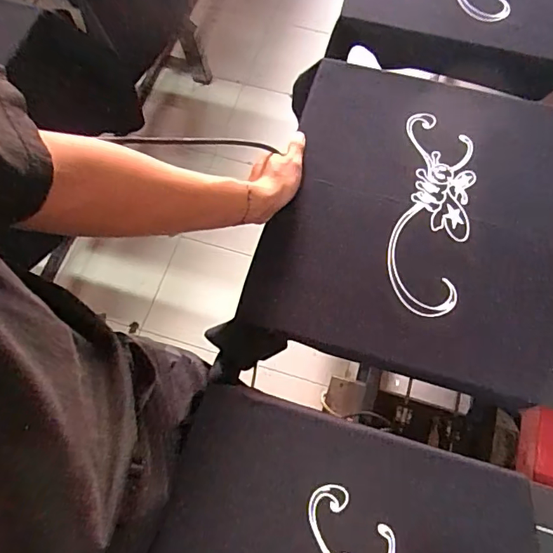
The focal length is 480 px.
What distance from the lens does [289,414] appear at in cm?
54.9

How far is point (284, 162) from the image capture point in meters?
0.604

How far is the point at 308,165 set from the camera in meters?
0.644

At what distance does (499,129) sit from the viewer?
623 millimetres

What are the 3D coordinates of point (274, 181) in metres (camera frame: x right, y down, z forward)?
(-0.001, -0.118, 0.586)

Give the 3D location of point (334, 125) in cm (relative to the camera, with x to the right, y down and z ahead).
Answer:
(8.4, -21.5, 66.1)

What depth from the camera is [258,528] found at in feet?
1.722

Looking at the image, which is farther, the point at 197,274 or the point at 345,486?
the point at 197,274

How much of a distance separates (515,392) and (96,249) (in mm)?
1392

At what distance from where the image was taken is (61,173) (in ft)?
1.310

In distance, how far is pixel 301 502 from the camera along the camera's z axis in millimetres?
526

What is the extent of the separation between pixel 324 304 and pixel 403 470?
0.197 metres

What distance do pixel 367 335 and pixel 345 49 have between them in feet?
1.721

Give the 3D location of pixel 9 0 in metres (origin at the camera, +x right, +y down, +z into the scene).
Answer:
(-0.449, -0.469, 0.815)

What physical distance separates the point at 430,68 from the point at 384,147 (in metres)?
0.241

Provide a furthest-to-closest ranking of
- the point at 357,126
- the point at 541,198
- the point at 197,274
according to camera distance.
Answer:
the point at 197,274 > the point at 357,126 > the point at 541,198

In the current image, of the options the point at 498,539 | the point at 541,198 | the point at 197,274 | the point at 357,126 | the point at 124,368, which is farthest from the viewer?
the point at 197,274

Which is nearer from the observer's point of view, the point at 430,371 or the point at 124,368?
the point at 124,368

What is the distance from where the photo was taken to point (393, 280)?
574mm

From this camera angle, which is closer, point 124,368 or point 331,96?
point 124,368

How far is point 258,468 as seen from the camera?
0.543 m

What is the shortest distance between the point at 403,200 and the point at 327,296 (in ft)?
0.523

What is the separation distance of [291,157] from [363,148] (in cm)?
10.9
